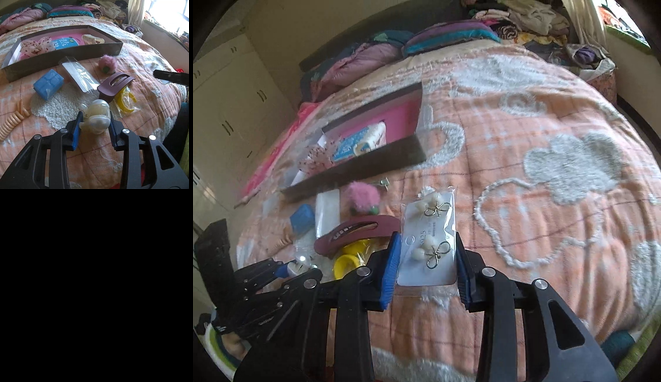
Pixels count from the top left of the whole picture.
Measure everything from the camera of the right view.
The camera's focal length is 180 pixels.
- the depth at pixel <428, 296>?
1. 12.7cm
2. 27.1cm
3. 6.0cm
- 1
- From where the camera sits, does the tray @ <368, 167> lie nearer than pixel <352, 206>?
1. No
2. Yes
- 1
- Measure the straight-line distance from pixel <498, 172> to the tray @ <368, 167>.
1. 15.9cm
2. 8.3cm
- 1
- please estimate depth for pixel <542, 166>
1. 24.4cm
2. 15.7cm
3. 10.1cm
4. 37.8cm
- 2
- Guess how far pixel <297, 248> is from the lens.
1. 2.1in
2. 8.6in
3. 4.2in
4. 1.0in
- 2
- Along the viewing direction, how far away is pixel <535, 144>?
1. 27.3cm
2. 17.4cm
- 2
